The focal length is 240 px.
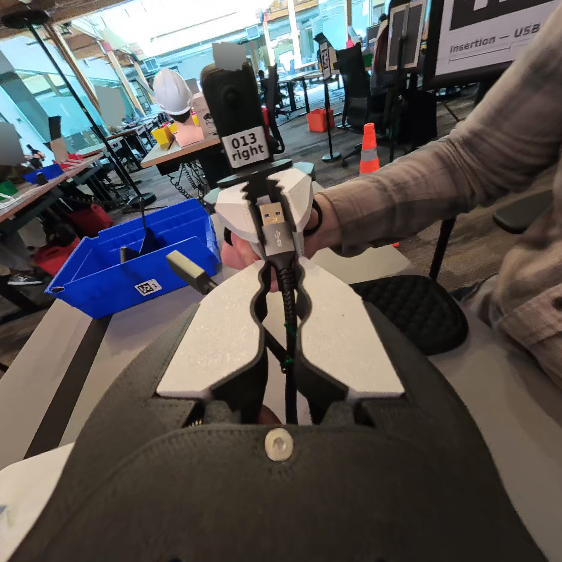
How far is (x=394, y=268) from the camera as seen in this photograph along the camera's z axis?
0.397 metres

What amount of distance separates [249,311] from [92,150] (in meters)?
4.945

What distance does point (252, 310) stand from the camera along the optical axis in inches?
3.52

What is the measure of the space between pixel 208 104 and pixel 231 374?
223 millimetres

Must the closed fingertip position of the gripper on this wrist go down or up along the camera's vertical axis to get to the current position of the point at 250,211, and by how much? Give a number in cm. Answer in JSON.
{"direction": "up", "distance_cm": 2.6}

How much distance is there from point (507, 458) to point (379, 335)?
0.817ft

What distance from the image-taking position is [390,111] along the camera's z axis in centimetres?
218.3

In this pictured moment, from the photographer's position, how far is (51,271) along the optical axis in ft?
7.220

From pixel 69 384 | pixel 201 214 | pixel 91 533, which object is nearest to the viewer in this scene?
pixel 91 533

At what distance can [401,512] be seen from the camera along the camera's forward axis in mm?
40

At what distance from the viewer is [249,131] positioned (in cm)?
21.9

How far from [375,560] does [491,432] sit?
27.7 cm

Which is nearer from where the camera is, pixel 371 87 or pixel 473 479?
pixel 473 479

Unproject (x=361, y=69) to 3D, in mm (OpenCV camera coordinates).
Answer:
(703, -1858, 2071)

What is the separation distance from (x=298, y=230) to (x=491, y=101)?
0.328 meters

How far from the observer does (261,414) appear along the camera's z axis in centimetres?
27.2

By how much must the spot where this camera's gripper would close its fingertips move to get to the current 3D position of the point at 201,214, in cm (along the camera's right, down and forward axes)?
(-20.4, -16.1, 46.5)

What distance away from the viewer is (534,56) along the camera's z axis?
0.224 m

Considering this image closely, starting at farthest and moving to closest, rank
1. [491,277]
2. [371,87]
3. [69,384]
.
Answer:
[371,87], [491,277], [69,384]

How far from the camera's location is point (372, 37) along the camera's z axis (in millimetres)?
3609

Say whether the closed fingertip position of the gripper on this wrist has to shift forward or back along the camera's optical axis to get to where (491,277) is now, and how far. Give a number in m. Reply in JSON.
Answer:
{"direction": "forward", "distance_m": 0.281}

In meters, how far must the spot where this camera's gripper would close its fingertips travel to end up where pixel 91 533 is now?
0.121

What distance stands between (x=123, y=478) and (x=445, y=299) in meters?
0.365

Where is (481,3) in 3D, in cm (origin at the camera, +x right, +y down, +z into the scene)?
(36.9, -51.1, 43.3)

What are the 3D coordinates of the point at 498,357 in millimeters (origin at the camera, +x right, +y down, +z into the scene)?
(244, 86, 264)

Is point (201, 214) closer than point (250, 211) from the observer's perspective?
No

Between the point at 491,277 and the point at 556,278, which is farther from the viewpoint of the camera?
the point at 491,277
